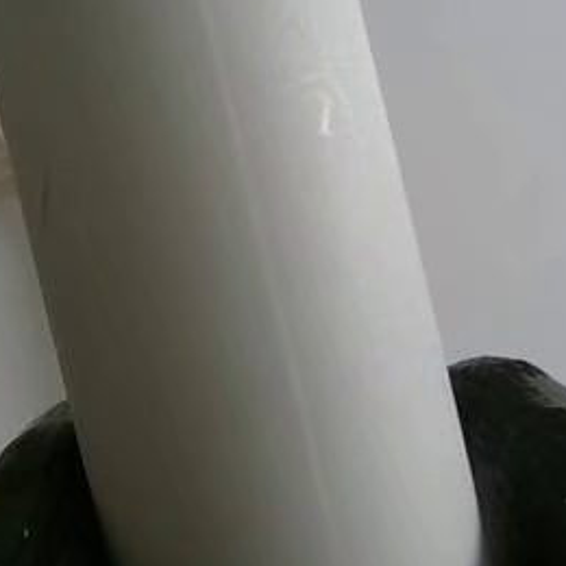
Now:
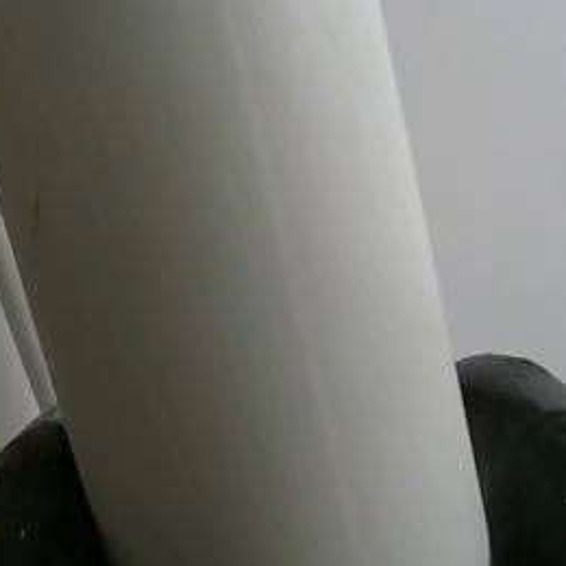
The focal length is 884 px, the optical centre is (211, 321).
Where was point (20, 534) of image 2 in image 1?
on the gripper
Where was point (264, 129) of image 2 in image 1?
moved
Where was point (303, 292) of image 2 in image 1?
moved
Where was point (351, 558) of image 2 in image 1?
moved
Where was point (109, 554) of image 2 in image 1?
on the gripper
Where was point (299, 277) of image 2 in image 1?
moved
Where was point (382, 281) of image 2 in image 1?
moved
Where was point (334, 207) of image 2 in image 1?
moved
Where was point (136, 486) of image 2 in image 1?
on the gripper
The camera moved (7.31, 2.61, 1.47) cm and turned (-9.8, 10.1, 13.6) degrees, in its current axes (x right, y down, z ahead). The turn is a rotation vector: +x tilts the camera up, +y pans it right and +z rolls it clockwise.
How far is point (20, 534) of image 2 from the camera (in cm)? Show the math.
In image 1: it moves with the camera, so can't triangulate
Depth by eye ≈ 6.6 cm
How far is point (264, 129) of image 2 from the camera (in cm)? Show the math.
In image 1: it moved, so can't triangulate
Depth by eye ≈ 5.9 cm
